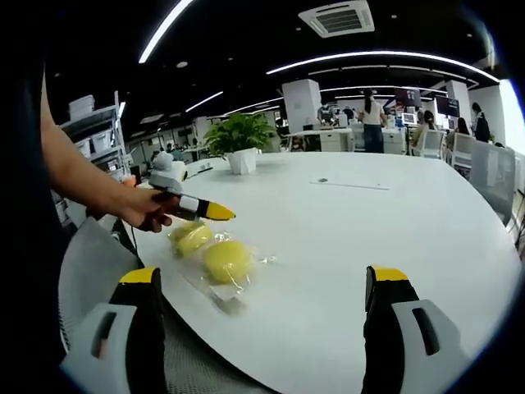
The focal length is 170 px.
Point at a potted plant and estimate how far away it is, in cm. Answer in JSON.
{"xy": [235, 139], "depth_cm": 80.2}
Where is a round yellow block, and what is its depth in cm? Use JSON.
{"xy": [226, 258], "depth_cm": 25.0}
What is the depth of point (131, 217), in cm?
24.1
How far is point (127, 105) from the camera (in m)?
3.144
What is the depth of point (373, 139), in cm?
214.1
